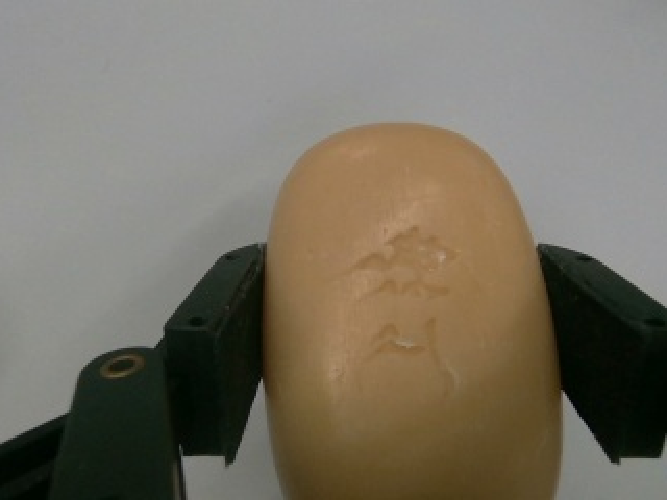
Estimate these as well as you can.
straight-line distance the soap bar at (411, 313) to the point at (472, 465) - 26 mm
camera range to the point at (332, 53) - 210 mm
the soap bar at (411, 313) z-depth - 77 mm
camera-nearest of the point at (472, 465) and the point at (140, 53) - The point at (472, 465)
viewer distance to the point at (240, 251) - 97 mm
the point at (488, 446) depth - 72 mm
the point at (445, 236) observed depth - 81 mm
